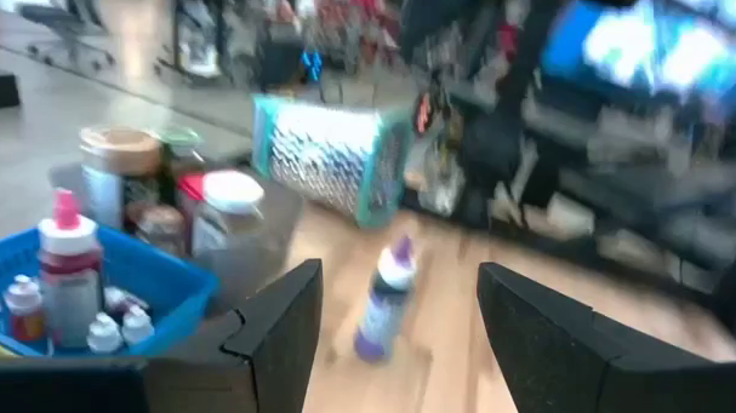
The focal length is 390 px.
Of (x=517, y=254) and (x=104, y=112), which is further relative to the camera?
(x=104, y=112)

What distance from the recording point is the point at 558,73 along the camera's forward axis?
79.1cm

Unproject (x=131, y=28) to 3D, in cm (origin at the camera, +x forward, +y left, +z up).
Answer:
(394.8, 240.5, 181.1)

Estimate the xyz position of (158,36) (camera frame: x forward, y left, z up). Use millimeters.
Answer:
(3895, 2102, 1699)

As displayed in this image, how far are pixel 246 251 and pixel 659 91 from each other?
0.997 m

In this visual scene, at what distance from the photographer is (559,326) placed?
6.9cm

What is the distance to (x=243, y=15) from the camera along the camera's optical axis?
382.1 cm

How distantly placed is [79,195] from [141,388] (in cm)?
38.6

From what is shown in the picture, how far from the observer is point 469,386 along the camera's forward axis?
0.342 m

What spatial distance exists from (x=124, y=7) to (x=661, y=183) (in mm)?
4746

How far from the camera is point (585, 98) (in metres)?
0.955

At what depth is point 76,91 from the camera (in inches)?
120.52

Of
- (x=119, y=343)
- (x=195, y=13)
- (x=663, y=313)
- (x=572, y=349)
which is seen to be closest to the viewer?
(x=572, y=349)

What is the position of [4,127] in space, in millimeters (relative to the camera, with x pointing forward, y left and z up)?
(2285, 2147, 465)

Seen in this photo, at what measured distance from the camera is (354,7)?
4289 millimetres

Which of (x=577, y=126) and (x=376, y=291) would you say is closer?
(x=376, y=291)

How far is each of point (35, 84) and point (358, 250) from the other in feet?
12.219

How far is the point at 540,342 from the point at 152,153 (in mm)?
368

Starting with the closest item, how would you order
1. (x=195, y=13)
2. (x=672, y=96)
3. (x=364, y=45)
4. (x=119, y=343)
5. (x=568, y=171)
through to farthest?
(x=119, y=343) < (x=568, y=171) < (x=672, y=96) < (x=195, y=13) < (x=364, y=45)

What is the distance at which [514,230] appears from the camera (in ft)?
2.022

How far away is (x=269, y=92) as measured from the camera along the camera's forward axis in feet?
13.810

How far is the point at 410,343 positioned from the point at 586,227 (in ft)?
1.900

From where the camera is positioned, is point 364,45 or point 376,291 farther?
point 364,45
